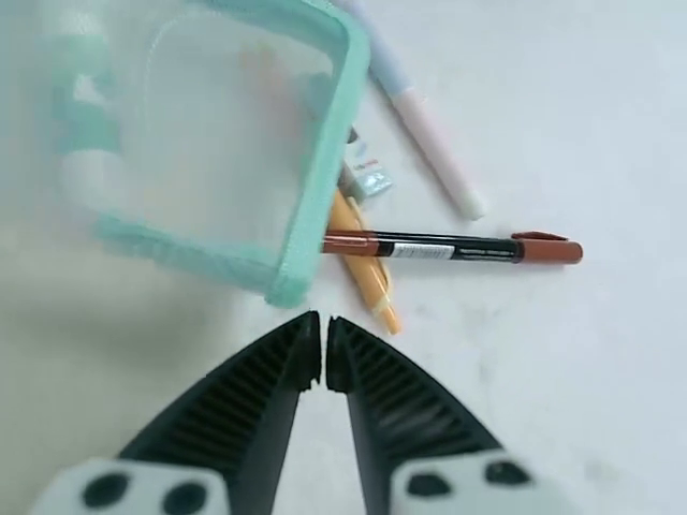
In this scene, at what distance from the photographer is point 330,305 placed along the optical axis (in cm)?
18.5

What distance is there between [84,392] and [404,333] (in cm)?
11.1

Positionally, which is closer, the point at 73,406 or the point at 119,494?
the point at 119,494

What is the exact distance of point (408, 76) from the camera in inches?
9.20

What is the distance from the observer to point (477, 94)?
248 millimetres

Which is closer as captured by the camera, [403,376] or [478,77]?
[403,376]

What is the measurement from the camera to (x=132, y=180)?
174mm

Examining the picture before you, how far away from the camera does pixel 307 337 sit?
0.412ft

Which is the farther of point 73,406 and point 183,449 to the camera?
point 73,406

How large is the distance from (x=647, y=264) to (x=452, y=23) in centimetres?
16.3

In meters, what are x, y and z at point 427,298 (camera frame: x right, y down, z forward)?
(0.031, 0.017, 0.201)

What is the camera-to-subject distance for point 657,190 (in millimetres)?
275

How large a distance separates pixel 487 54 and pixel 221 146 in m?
0.158

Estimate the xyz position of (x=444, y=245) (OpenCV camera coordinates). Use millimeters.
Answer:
(37, -5, 194)

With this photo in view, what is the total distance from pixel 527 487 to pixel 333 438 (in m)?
0.104

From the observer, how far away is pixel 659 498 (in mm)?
206

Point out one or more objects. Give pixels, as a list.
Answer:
- pouch (323, 161)

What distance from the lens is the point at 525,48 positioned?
27.4 centimetres
